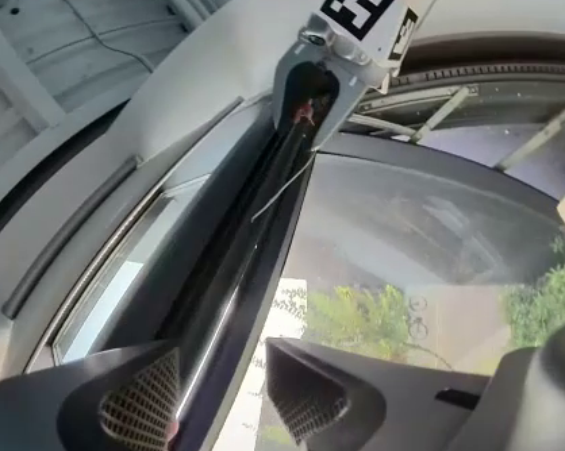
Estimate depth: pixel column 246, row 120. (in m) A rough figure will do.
0.46 m, roughly.
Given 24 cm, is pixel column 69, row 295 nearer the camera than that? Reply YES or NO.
YES
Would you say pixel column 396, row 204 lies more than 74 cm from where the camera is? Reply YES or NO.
NO
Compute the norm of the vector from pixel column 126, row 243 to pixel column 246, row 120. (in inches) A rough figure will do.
Somewhere around 23 in.
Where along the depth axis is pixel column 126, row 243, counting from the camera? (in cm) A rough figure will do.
Roughly 59 cm.
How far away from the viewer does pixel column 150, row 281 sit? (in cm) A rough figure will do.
Depth: 13 cm.
